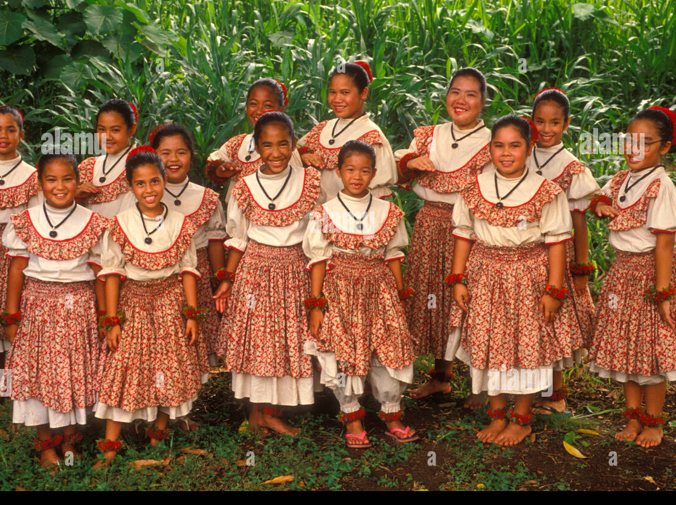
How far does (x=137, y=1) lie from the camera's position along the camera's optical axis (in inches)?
284

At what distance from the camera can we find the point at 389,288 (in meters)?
3.99

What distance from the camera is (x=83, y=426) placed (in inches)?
165

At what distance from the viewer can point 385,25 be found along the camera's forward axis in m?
6.96

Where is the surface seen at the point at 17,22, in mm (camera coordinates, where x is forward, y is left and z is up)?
(6022, 2415, 1736)

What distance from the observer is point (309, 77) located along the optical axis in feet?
19.4

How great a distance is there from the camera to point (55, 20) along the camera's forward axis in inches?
260

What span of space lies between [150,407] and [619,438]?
240 cm

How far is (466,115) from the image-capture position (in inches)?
167

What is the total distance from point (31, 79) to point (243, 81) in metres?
2.14

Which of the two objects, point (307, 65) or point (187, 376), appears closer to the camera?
point (187, 376)

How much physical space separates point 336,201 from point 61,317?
55.9 inches

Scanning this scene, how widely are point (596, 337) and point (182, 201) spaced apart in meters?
2.27

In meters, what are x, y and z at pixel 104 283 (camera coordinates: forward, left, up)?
(3.79, 1.11, -0.15)

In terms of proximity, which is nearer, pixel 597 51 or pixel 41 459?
pixel 41 459

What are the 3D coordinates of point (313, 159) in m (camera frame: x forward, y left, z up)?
(4.28, 0.13, 0.50)

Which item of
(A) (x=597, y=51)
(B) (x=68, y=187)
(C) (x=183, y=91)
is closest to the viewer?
(B) (x=68, y=187)

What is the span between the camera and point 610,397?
4.72m

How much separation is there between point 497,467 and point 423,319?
940mm

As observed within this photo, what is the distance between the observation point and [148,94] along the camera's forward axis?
228 inches

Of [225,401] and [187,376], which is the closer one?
[187,376]

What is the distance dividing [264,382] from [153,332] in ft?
2.12

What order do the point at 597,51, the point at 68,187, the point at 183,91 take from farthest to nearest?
1. the point at 597,51
2. the point at 183,91
3. the point at 68,187
